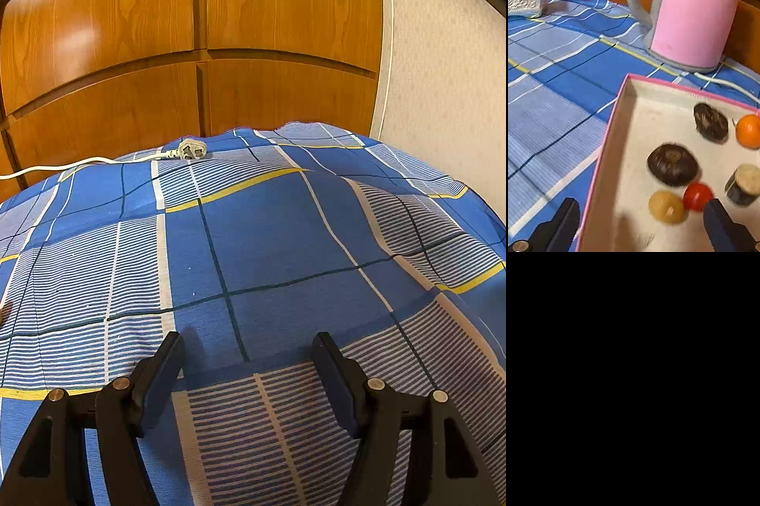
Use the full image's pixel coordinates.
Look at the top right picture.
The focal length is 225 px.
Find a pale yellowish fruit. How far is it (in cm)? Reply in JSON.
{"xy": [666, 207], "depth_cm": 16.0}
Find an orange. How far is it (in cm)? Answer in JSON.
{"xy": [751, 130], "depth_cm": 23.8}
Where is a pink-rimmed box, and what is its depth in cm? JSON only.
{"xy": [606, 149], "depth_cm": 18.3}
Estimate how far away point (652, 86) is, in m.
0.270
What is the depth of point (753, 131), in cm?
23.8
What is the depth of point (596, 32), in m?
0.401
